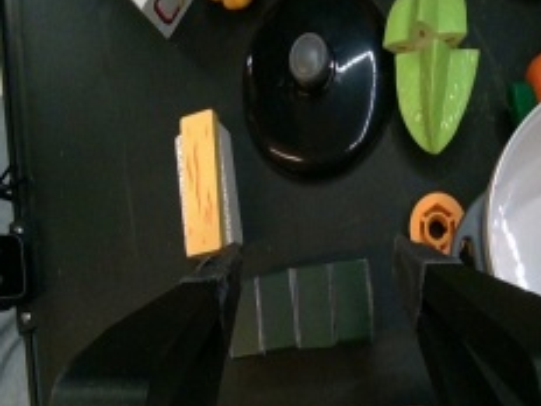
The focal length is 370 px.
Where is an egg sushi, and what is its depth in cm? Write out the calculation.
Position in the image: (206, 176)
Opposite edges: (180, 186), (233, 180)
Apparent size = sqrt((233 - 180)^2 + (186 - 180)^2) = 53 px
Actual size: about 3.9 cm
Depth = focal length * actual size / apparent size = 370 * 3.9 / 53 = 27.2 cm
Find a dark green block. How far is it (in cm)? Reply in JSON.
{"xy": [304, 306], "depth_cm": 22.6}
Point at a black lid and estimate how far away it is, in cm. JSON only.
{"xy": [320, 75], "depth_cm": 25.3}
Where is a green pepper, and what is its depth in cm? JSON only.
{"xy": [432, 64], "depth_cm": 22.1}
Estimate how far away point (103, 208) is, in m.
0.324
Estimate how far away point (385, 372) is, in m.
0.244
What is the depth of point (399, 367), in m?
0.242
